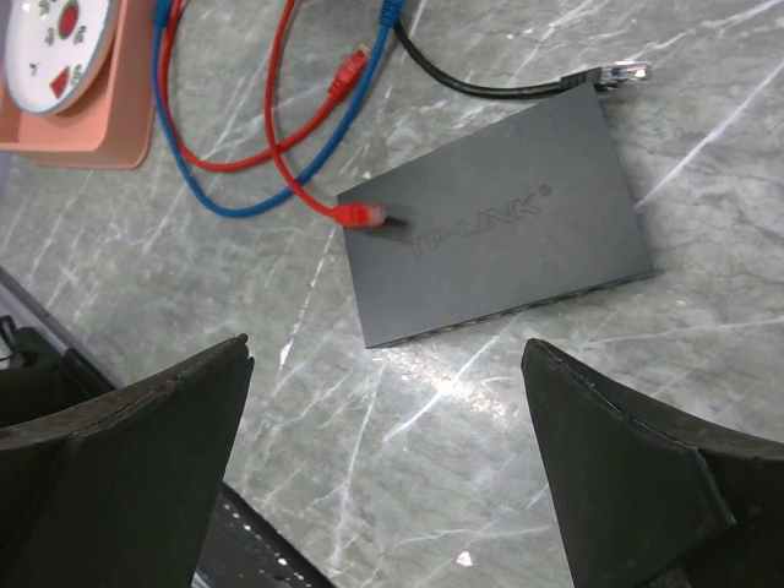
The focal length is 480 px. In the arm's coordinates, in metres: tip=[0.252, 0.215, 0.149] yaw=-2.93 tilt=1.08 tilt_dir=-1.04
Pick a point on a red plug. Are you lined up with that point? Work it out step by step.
Red plug: pixel (349, 72)
Spot straight below the gripper: (519, 350)
Offset right in the picture ≈ -0.104 m
Offset up in the picture ≈ 0.186 m
Picture right, in the arm's axes = (cos(yaw), sin(yaw)) = (cos(-2.93), sin(-2.93)) = (-0.978, -0.210)
Picture up, in the arm's axes = (-sin(yaw), cos(yaw)) = (0.210, -0.978)
Move = offset right * picture right + offset up * picture up = -0.104 * (-0.978, -0.210) + 0.186 * (0.210, -0.978) = (0.141, -0.160) m
New position = tip + move = (0.252, 0.215) + (0.141, -0.160) = (0.393, 0.055) m
Distance to move = sqrt(0.141^2 + (-0.160)^2) = 0.213 m
Lined up (within 0.02 m)? 0.213 >= 0.02, so no
